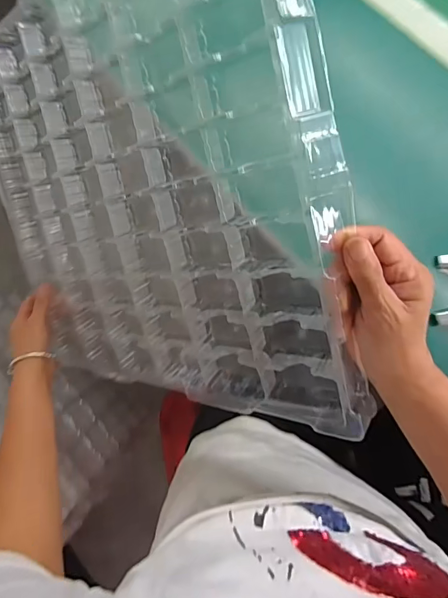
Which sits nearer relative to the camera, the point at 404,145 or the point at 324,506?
the point at 324,506

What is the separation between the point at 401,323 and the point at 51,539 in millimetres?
388

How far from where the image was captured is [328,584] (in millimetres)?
263

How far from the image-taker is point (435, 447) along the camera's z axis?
13.45 inches

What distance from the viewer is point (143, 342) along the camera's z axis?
0.456 metres

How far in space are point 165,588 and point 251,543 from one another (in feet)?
0.207

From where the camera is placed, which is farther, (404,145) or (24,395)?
(404,145)

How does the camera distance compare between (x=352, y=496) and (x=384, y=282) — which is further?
(x=352, y=496)

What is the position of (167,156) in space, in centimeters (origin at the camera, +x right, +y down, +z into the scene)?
(-5.6, -14.0, 35.3)

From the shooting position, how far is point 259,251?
0.346 metres

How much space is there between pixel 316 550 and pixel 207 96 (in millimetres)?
338

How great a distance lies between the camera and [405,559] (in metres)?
0.290

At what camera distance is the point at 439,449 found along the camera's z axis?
339mm

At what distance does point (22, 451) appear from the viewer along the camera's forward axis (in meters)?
0.424

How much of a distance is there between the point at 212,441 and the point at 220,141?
36.6 centimetres

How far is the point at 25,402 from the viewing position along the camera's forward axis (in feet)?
1.484

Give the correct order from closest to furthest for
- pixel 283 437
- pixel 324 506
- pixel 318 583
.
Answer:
1. pixel 318 583
2. pixel 324 506
3. pixel 283 437

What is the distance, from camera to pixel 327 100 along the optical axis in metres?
0.255

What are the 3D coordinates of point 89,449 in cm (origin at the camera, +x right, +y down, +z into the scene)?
(-25.3, 27.0, 72.7)

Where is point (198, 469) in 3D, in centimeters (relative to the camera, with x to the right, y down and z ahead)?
(-3.5, 19.1, 48.1)

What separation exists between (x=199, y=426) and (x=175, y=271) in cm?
29.9

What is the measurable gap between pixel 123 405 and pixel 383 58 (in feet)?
3.077

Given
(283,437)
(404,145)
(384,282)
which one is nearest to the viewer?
(384,282)
